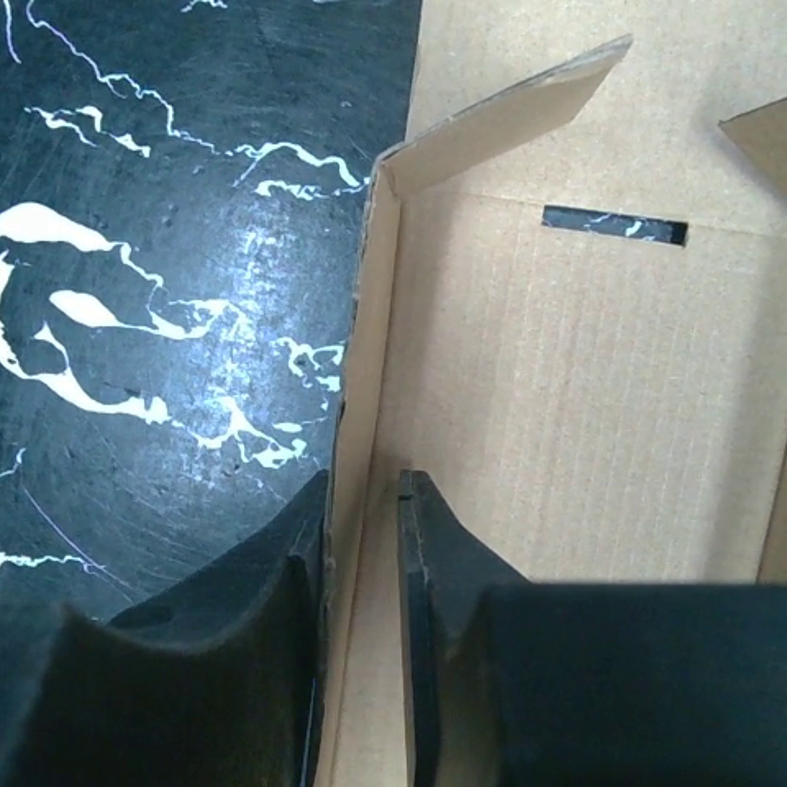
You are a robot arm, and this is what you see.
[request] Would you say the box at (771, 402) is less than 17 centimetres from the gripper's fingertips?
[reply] Yep.
